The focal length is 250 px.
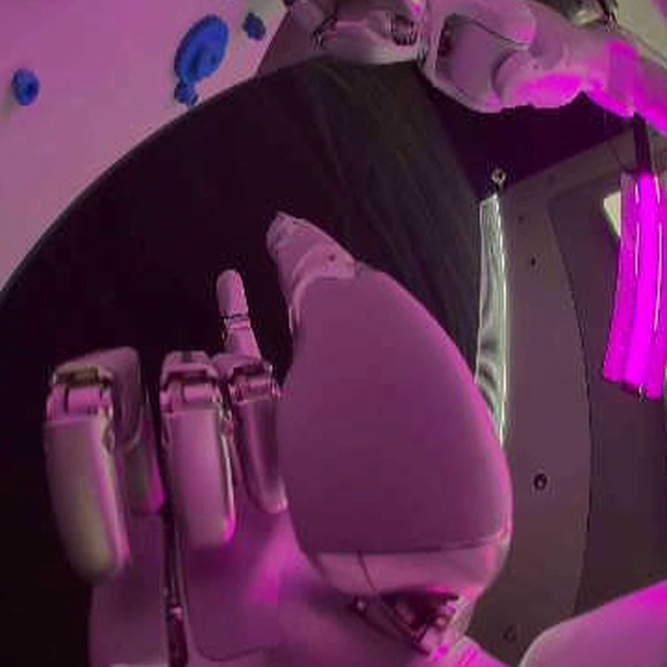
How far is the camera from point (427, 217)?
4.449 feet

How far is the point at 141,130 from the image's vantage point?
0.17 metres

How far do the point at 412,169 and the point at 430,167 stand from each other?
1.094ft

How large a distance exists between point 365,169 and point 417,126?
1.01 meters

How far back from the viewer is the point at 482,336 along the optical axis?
1.65 metres

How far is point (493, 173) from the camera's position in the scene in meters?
2.19

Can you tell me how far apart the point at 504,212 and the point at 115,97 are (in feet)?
9.17

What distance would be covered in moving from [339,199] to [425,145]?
121.7 centimetres

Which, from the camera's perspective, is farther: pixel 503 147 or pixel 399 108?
pixel 503 147

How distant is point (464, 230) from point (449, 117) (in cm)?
113.2

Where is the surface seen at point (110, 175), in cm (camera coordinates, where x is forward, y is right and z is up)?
(16.7, -22.3, 13.1)

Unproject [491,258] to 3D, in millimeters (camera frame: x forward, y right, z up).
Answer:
(1917, 1388, 507)

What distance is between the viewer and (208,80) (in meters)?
0.21

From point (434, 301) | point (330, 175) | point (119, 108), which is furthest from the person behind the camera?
point (434, 301)

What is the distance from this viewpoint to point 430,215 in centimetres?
140.0

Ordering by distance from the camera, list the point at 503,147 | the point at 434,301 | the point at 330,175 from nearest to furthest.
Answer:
the point at 330,175
the point at 434,301
the point at 503,147

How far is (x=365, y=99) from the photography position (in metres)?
1.17

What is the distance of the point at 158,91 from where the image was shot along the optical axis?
153 millimetres

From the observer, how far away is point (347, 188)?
0.91m

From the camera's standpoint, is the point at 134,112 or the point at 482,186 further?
the point at 482,186

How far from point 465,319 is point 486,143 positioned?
5.606ft

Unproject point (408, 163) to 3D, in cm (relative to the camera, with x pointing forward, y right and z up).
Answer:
(133.8, 46.7, 80.3)

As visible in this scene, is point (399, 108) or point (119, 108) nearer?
point (119, 108)
